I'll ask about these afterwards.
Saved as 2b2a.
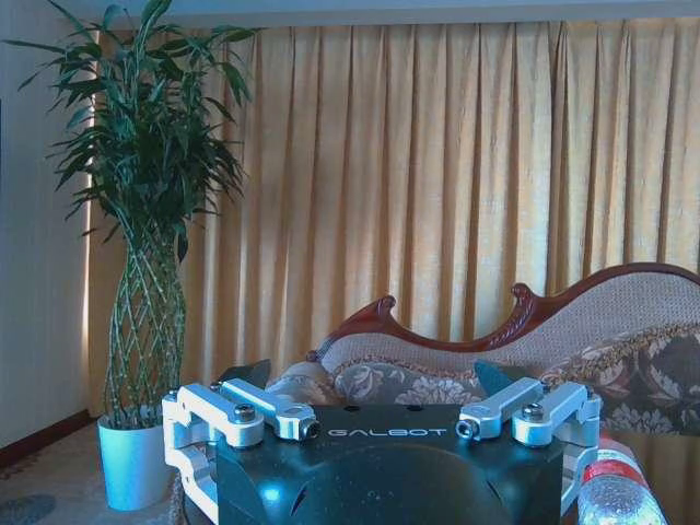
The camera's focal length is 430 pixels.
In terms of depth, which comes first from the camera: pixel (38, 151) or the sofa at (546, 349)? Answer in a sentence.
Of pixel (38, 151) and the sofa at (546, 349), the camera is closer to the sofa at (546, 349).
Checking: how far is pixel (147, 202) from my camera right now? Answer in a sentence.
The distance between the camera and pixel (147, 202) comes out to 1.75 m.
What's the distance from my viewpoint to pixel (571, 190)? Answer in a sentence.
Seen from the camera, pixel (571, 190) lies at a depth of 2.29 m.
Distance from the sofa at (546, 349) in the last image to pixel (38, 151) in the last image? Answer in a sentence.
Taking depth into account, pixel (38, 151) in the last image and the sofa at (546, 349) in the last image are 2.60 m apart.
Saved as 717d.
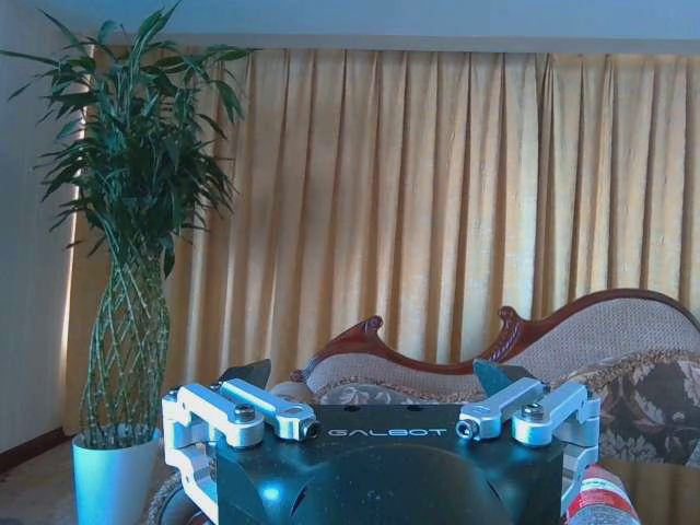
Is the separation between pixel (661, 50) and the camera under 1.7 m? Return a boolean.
false
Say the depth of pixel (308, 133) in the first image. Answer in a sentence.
Looking through the camera, pixel (308, 133) in the first image is about 2.43 m away.
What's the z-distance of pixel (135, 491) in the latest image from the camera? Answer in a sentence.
Pixel (135, 491) in the latest image appears at a camera distance of 1.73 m.
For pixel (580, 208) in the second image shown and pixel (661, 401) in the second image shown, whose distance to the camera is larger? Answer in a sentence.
Of the two, pixel (580, 208) in the second image shown and pixel (661, 401) in the second image shown, the farther is pixel (580, 208) in the second image shown.
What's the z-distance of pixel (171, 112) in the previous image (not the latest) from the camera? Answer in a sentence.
The camera sees pixel (171, 112) in the previous image (not the latest) at a depth of 1.82 m.
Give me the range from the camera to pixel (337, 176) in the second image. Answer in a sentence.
Pixel (337, 176) in the second image lies at roughly 2.44 m from the camera.
